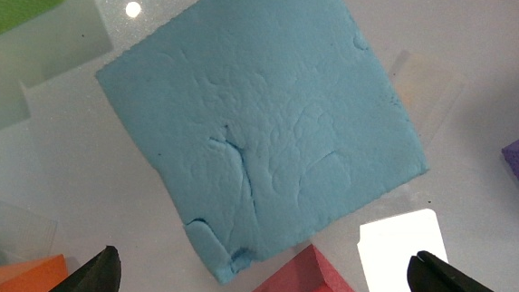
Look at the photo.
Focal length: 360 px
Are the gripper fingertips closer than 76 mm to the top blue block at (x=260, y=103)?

Yes.

